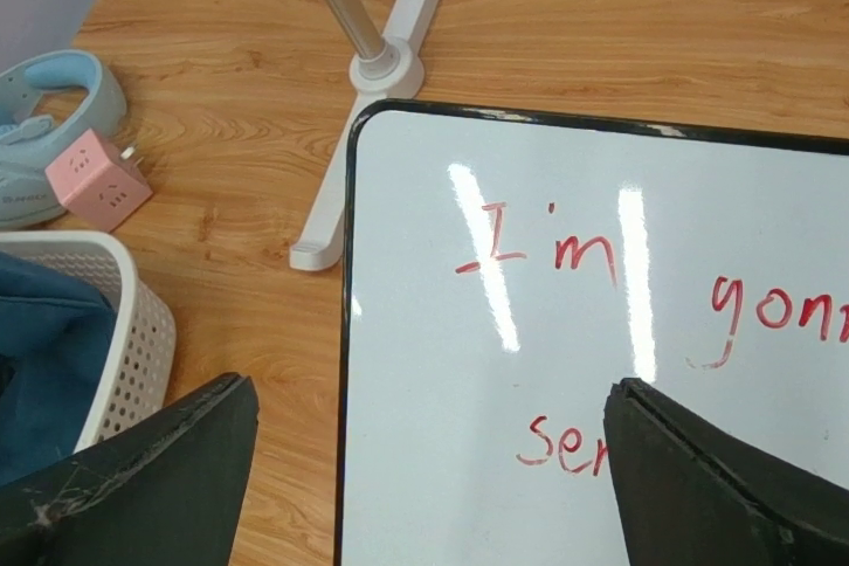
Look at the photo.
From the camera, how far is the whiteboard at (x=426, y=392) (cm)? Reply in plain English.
The estimated depth of the whiteboard at (x=426, y=392) from the camera is 38.2 cm.
